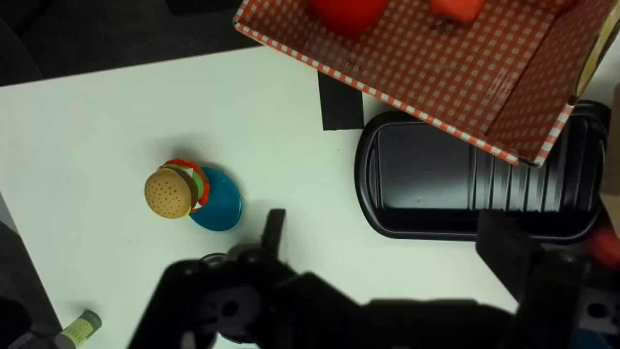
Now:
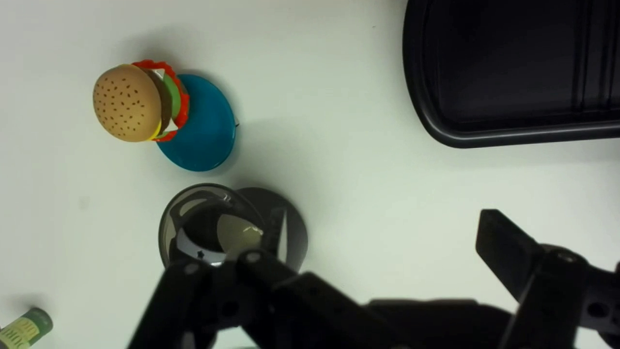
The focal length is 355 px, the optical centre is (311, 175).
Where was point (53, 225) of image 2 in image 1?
[104, 254]
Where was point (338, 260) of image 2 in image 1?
hidden
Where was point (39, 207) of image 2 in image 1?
[95, 241]
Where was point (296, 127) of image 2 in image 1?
[285, 208]
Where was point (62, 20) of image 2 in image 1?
[117, 119]
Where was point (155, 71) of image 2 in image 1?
[186, 170]
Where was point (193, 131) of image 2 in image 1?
[211, 203]
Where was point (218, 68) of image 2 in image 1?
[230, 164]
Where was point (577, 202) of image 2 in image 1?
[473, 273]
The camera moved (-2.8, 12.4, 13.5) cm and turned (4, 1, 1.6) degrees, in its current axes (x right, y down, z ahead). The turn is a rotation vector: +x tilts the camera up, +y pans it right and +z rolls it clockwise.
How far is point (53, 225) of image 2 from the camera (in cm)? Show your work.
Same point in image 1: (104, 254)
Lens distortion: small
Corrected for the turn = (104, 254) rotated by (-4, -1, -1.6) degrees = (94, 288)
Parallax in y = 288 - 225 = 63 px
Pixels from centre = 288 - 175 = 113 px
Depth = (focal length · move down - pixels from centre · move ahead) / parallax = (355 · 12.4 - 113 · 13.5) / 63 = (4402 - 1525.5) / 63 = 2876.5 / 63 = 45.7 cm
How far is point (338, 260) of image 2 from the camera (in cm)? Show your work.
Same point in image 1: hidden, so can't triangulate
Estimated depth ≈ 37.3 cm
